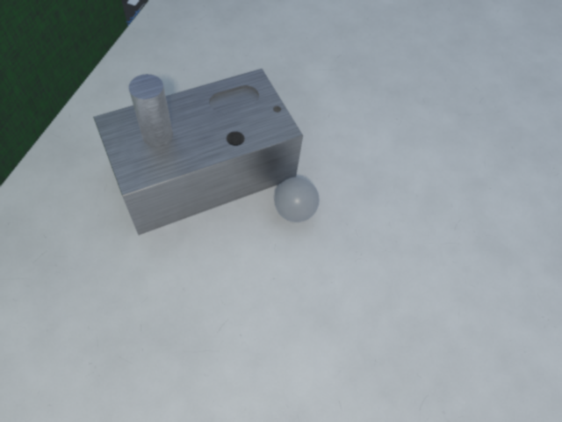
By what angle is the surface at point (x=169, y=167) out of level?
roughly 0°
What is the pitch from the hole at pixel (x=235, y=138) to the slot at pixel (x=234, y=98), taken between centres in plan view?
roughly 5 cm
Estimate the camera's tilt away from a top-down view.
roughly 30°
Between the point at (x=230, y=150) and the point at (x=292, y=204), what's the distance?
roughly 7 cm
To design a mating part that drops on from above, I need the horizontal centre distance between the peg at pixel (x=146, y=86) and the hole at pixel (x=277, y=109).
roughly 11 cm
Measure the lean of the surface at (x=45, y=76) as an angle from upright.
roughly 0°
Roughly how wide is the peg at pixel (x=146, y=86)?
roughly 3 cm
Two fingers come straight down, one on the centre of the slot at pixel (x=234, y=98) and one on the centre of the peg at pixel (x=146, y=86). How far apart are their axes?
roughly 8 cm
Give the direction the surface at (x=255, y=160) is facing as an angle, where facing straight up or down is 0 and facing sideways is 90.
roughly 90°
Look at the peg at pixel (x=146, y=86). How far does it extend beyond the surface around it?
roughly 6 cm
